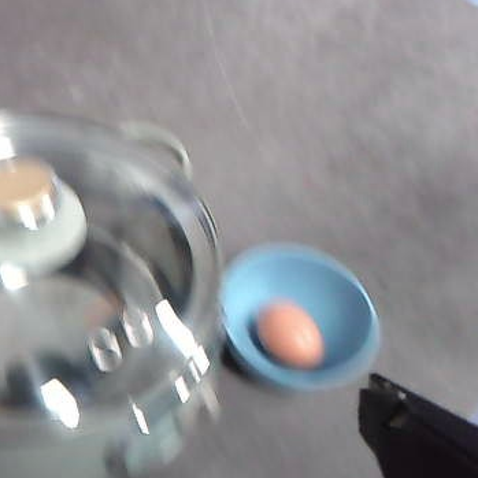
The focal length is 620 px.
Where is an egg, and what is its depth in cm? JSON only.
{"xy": [291, 334], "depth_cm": 47.4}
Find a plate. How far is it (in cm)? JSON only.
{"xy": [321, 363], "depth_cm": 47.3}
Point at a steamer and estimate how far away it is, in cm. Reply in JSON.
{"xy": [13, 448], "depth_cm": 31.0}
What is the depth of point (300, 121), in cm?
67.3
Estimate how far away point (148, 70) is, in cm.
70.3
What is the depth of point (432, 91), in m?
0.72
